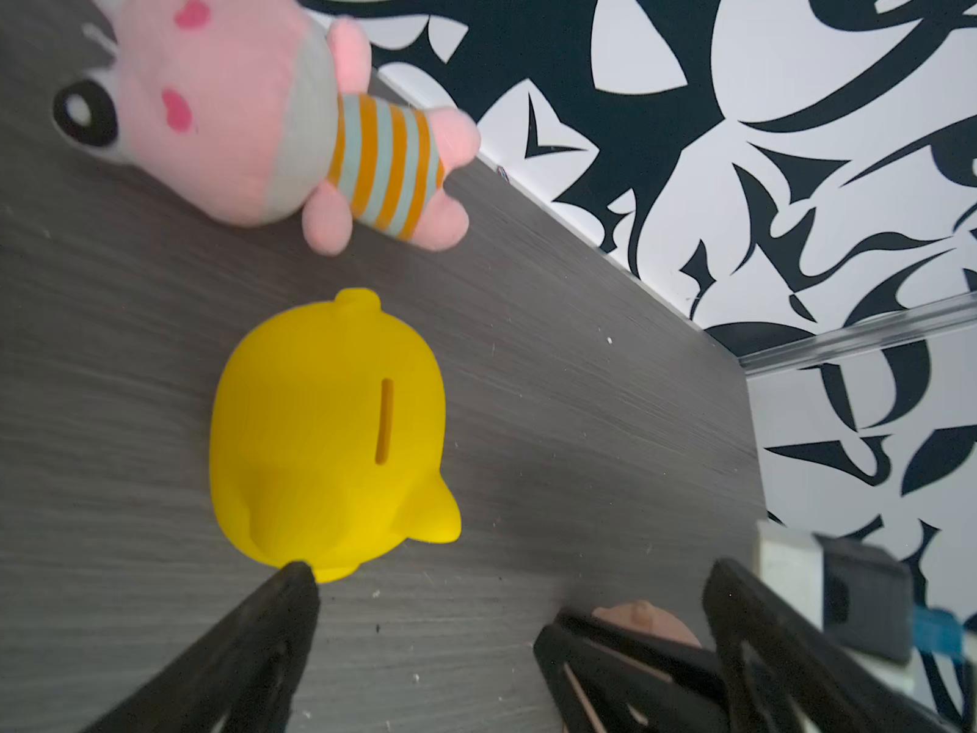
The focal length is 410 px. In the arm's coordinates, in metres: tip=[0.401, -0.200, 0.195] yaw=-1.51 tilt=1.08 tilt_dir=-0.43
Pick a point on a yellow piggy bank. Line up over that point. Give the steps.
Yellow piggy bank: at (328, 413)
Spot straight below the gripper: (341, 570)
Error right in the picture ≈ -0.023 m
Error up in the picture ≈ 0.050 m
Picture right, in the arm's axes = (cos(yaw), sin(yaw)) = (cos(-1.51), sin(-1.51)) = (0.061, -0.998)
Picture up, in the arm's axes = (-sin(yaw), cos(yaw)) = (0.998, 0.061)
Move = error right × picture right + error up × picture up = -0.023 × (0.061, -0.998) + 0.050 × (0.998, 0.061) = (0.048, 0.026) m
Goal = tip + move = (0.401, -0.200) + (0.048, 0.026) = (0.449, -0.174) m
Length of the move = √(0.048² + 0.026²) = 0.055 m
Lined up before moving (within 0.02 m)? 0.055 ≥ 0.02, so no
